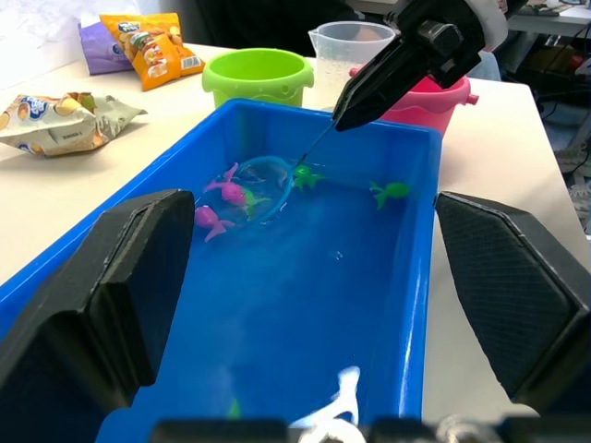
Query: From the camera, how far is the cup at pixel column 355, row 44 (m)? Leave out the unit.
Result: 0.421
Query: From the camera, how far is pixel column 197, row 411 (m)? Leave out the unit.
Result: 0.190
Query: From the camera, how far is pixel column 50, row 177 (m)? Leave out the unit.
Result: 0.385
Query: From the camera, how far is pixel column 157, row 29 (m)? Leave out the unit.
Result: 0.590
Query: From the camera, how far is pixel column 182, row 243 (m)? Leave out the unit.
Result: 0.087
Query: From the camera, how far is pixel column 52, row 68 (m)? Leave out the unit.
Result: 0.653
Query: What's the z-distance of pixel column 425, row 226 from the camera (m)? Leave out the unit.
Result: 0.206
